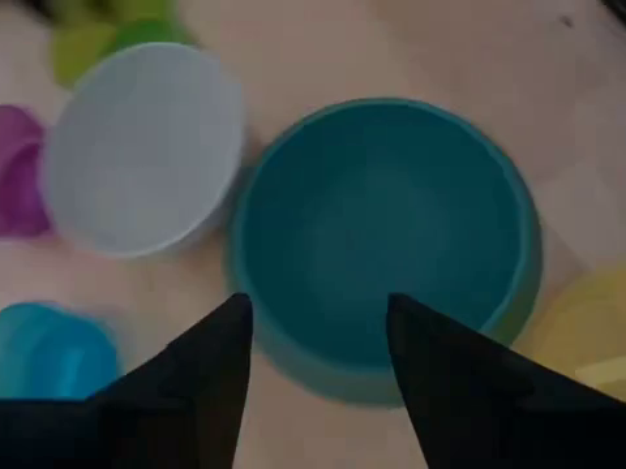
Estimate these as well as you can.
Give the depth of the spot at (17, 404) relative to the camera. around 3 cm
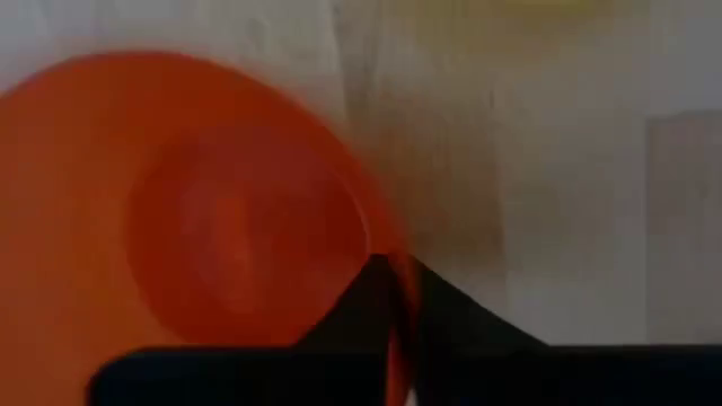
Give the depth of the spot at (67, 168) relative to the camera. around 13 cm
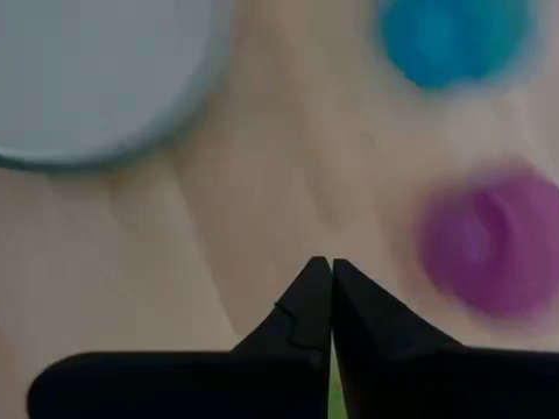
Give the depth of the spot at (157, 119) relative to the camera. around 18 cm
